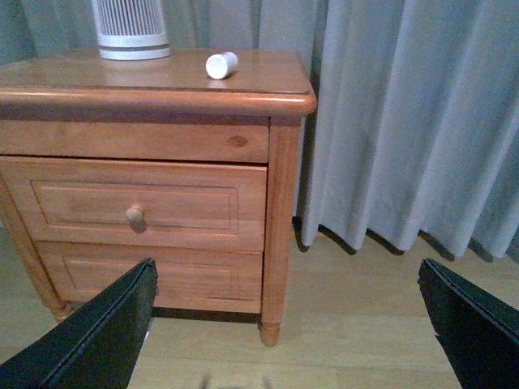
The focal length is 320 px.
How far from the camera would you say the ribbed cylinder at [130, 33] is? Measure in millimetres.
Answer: 553 millimetres
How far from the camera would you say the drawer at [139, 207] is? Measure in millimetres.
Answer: 475 millimetres
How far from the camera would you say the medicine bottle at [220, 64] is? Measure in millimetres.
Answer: 417 millimetres
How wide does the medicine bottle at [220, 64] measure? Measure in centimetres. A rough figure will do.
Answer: 3 centimetres
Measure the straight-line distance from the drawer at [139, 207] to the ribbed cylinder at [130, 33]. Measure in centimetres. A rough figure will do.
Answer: 31 centimetres
